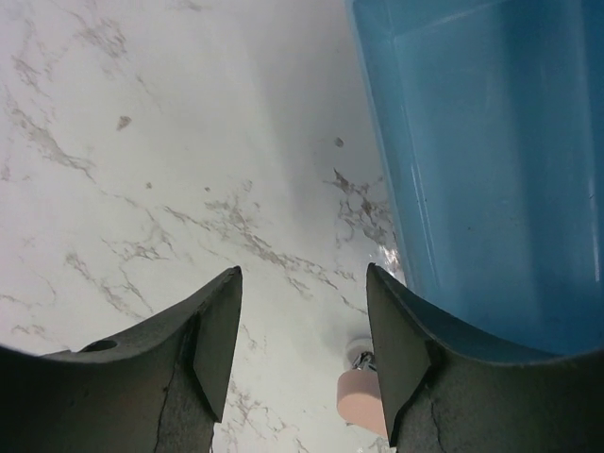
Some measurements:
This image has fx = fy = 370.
- Between the spot at (458, 159) and the spot at (362, 253), how much farther out is the latter? In cm, please. Tell me briefly.
- The gap is 3.3 centimetres.
- What's the depth of the spot at (293, 427) in this frame? In cm, please. Tell me briefly.
- 24.9 centimetres from the camera.
- Next, the distance between the spot at (293, 427) and the spot at (545, 44). In cm, please. Tell me briefly.
- It comes to 25.4 centimetres.
- As seen in the photo, which lies farther from the camera: the spot at (130, 121) or the spot at (545, 44)? Tell me briefly.
- The spot at (130, 121) sits farther back.
- Camera-to-spot at (568, 146) range? In cm, please. Tell me briefly.
- 14.9 centimetres, roughly.
- how far between the spot at (367, 202) and the spot at (458, 159)
In cm, please. Tell me briefly.
- About 4.6 centimetres apart.
